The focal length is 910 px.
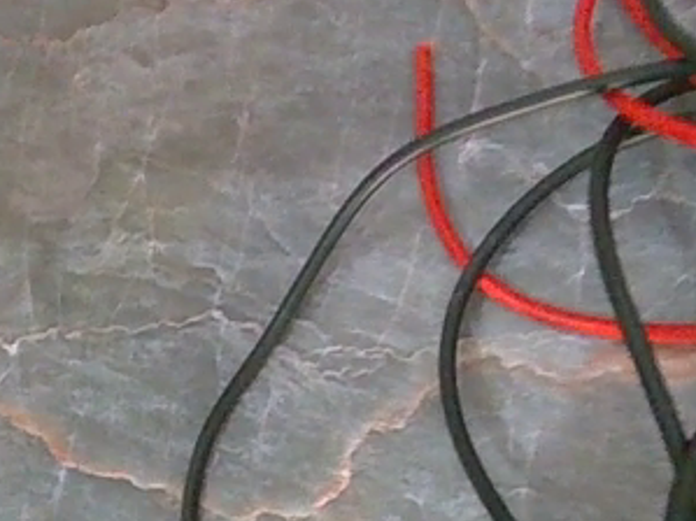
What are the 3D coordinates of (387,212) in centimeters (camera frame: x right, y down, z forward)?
(0.8, -0.9, 18.4)

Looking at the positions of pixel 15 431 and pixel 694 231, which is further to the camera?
pixel 15 431

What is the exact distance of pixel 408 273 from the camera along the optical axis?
179 millimetres

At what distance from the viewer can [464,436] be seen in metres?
0.159

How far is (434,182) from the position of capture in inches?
7.11

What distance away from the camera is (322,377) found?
6.97 inches

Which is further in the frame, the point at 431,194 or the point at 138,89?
the point at 138,89

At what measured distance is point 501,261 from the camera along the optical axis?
174mm

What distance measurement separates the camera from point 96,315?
0.644 feet

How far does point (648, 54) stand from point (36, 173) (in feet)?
0.448

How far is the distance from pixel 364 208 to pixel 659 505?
0.079m

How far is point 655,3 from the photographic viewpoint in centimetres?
17.1

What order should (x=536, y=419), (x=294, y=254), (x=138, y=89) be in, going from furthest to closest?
(x=138, y=89) → (x=294, y=254) → (x=536, y=419)

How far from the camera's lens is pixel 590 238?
16.9 cm

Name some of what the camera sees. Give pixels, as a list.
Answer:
- black cable (236, 387)

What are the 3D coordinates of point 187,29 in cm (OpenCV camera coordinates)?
(-3.7, -5.3, 21.3)

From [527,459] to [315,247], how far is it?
6.0 cm

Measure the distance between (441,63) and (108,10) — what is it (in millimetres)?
85
